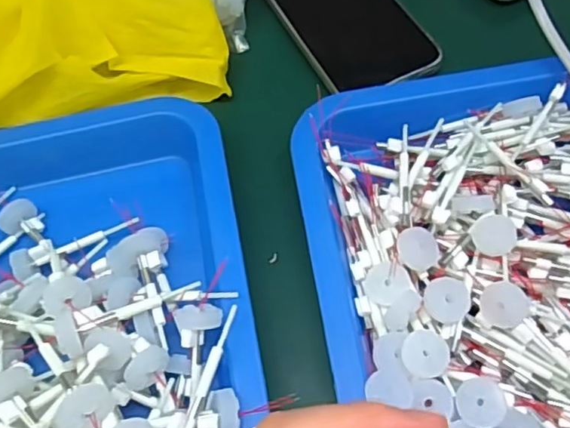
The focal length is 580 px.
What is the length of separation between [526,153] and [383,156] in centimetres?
7.8

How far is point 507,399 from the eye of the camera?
25.5 centimetres

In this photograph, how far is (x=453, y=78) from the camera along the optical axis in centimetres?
33.3

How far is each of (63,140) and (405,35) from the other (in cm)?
23.1

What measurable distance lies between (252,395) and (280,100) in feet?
0.639

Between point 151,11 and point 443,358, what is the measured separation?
0.258 metres

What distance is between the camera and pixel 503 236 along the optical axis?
0.281 meters

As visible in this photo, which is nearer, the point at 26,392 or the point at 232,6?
the point at 26,392

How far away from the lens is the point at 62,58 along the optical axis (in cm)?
36.0

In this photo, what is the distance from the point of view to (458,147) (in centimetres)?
31.4

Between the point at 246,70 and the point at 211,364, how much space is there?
0.211 meters

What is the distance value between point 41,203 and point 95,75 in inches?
3.45

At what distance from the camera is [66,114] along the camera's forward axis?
14.26 inches

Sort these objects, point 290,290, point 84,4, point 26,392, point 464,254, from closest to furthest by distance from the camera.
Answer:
1. point 26,392
2. point 464,254
3. point 290,290
4. point 84,4

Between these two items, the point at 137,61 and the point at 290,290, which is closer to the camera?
the point at 290,290

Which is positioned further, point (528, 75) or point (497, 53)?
point (497, 53)

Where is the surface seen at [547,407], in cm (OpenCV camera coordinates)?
(11.5, 8.5, 25.5)

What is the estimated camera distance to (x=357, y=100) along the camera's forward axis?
329 millimetres

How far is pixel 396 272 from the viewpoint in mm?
280

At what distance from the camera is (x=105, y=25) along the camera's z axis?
1.189ft

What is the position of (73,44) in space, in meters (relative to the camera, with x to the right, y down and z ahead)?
(-0.132, -0.105, 0.362)

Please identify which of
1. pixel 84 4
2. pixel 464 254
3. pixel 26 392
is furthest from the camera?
pixel 84 4

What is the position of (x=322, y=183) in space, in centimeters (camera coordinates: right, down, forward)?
(2.0, -1.6, 30.5)
